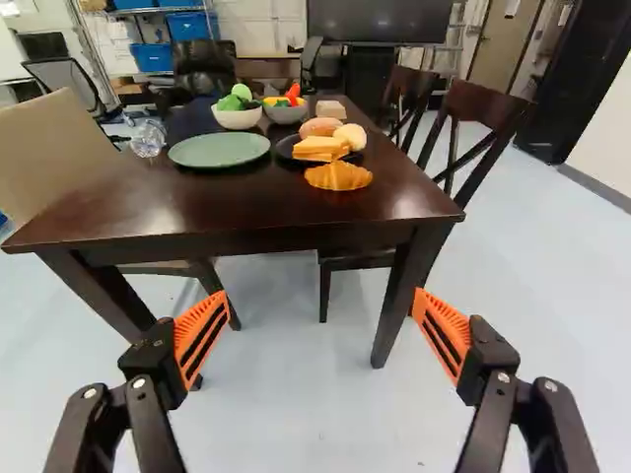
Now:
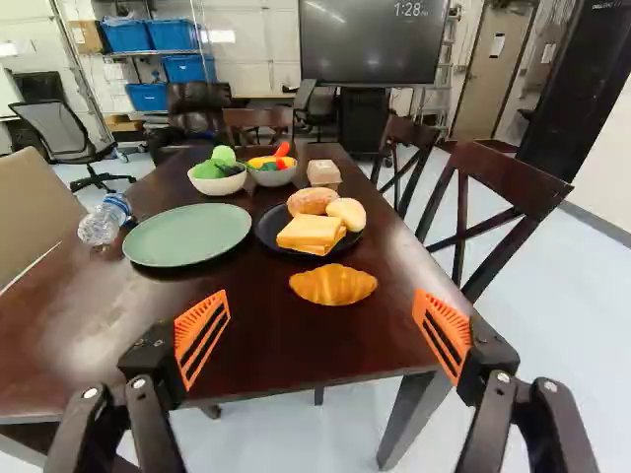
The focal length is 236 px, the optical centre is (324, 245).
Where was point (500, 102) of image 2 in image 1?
[513, 67]
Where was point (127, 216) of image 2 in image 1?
[164, 141]
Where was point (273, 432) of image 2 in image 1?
[285, 339]
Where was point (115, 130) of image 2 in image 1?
[121, 92]
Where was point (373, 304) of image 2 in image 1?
[369, 193]
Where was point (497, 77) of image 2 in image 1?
[511, 39]
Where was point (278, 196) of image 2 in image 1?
[290, 130]
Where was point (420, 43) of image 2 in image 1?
[432, 4]
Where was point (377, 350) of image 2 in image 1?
[369, 211]
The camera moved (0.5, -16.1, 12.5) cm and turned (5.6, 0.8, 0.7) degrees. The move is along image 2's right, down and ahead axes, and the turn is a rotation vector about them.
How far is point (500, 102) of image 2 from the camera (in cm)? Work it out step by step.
Match in image 1: (513, 67)
Lens distortion: too large to triangulate
Depth ≈ 445.6 cm
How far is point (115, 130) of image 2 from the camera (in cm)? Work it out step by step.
Match in image 1: (121, 92)
Lens distortion: too large to triangulate
Depth ≈ 308.3 cm
